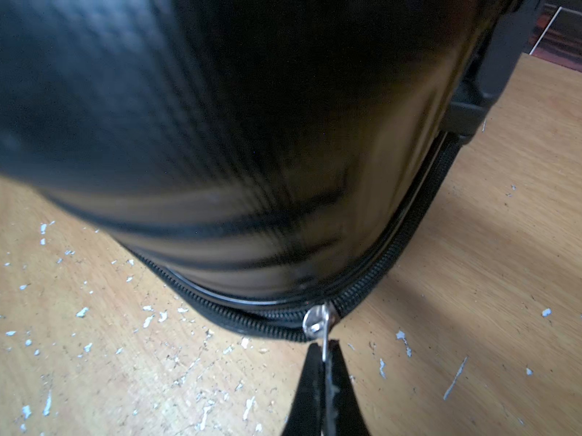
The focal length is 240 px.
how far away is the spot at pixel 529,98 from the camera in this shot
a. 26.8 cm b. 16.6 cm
a
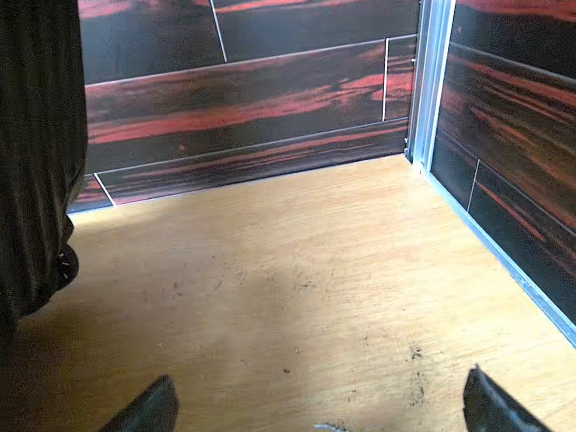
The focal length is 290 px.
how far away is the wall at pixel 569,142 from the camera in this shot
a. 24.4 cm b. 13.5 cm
a
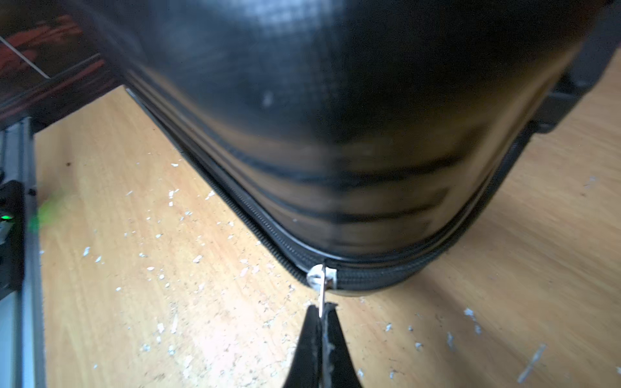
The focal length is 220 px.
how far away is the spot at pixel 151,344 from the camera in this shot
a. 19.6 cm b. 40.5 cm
a
